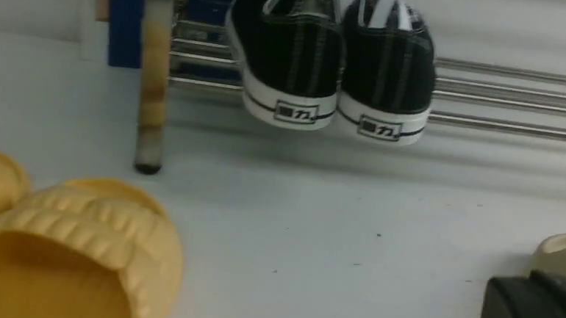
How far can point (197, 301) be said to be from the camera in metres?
0.397

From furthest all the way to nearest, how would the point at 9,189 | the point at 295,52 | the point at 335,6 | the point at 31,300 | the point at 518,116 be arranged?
1. the point at 518,116
2. the point at 335,6
3. the point at 295,52
4. the point at 9,189
5. the point at 31,300

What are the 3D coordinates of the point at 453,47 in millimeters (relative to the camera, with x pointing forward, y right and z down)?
(729, 186, -122)

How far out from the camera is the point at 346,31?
1.658 feet

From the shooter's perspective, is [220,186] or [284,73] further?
[220,186]

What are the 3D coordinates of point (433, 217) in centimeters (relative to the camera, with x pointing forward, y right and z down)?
(53.8, 12.1, 4.7)

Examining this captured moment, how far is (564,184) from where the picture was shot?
637 millimetres

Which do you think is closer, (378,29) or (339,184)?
(378,29)

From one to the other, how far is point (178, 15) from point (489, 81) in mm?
324

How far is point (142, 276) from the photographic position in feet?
1.092

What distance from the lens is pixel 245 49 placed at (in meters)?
0.499

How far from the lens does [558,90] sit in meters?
0.707

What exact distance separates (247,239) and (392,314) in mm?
112

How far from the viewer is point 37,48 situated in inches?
27.75

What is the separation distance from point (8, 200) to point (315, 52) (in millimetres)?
225

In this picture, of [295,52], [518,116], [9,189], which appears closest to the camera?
[9,189]

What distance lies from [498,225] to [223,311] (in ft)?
0.858

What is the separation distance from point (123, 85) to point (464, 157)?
13.56 inches

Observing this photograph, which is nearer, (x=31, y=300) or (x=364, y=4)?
(x=31, y=300)

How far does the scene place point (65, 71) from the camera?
0.663m

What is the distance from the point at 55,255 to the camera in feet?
1.252

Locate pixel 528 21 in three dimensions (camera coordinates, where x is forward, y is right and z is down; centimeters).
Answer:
(71.7, 26.1, -14.7)

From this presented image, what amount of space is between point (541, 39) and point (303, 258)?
428mm
